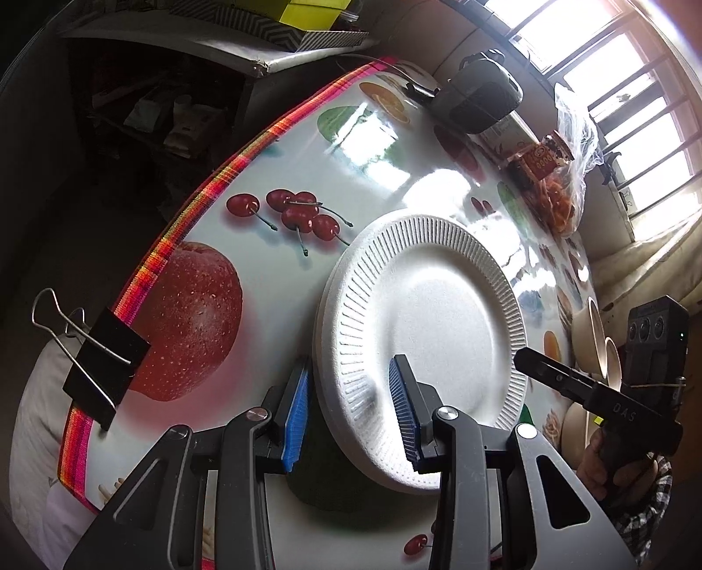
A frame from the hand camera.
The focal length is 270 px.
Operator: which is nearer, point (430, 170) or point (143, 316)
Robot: point (143, 316)
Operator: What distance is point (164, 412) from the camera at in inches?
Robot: 3.6
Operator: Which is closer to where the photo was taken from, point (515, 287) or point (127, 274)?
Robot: point (515, 287)
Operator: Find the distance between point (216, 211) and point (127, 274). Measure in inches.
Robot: 27.9
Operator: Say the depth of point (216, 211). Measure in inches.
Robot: 5.2
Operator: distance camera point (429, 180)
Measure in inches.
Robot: 9.3
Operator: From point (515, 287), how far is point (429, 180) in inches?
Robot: 5.8
